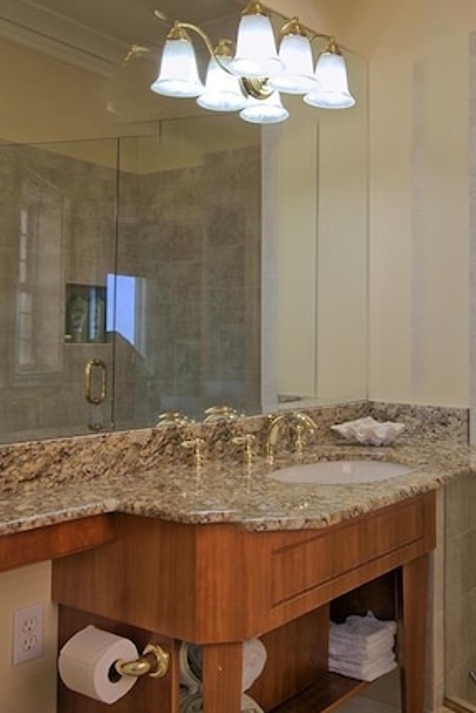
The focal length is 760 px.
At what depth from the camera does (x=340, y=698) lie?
2016mm

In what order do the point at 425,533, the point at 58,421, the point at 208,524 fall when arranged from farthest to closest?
the point at 425,533 → the point at 58,421 → the point at 208,524

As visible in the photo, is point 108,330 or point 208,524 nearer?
point 208,524

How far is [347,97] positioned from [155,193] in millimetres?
844

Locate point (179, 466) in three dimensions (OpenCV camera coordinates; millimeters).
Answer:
(-139, 265, 1978)

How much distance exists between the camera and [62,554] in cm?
154

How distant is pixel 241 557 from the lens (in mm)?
1493

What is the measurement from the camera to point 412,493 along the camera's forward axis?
1.76m

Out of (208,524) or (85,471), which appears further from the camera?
(85,471)

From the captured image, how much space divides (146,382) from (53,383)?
294 millimetres

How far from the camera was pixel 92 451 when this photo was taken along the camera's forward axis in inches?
70.7

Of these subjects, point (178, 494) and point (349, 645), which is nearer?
point (178, 494)

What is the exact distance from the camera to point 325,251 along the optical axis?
8.41 feet

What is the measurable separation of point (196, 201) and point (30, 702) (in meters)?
1.24

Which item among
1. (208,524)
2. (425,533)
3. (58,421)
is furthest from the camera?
(425,533)

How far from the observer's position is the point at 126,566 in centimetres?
161

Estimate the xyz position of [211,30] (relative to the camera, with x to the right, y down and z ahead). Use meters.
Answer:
(-0.08, -0.93, 2.08)

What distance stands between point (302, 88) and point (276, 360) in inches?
33.9

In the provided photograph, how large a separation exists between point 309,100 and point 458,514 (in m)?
1.38

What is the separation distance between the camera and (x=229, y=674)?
59.8 inches

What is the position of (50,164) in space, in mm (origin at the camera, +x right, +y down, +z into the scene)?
(-416, -434, 1688)

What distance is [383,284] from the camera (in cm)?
251

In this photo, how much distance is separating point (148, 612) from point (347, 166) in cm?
159
